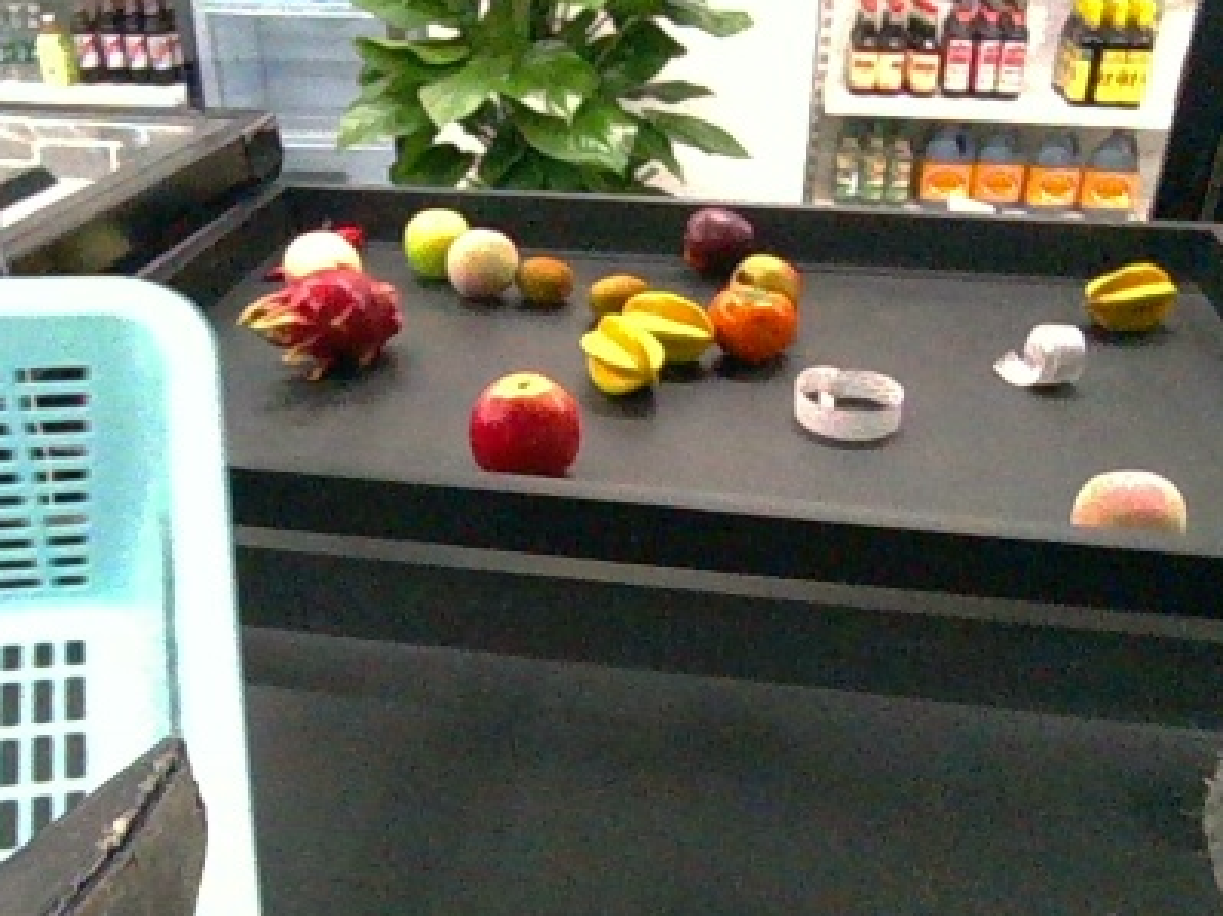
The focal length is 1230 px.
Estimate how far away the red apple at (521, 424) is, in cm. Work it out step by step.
True size ≈ 9.1 cm
Edges: (470, 424), (580, 424)
Size in the image = 580 − 470 = 110 px
Depth = focal length × true size / size in the image = 1230 × 9.1 / 110 = 101.8 cm
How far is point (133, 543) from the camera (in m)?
0.540
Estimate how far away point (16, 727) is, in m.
0.535
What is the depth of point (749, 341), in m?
1.192
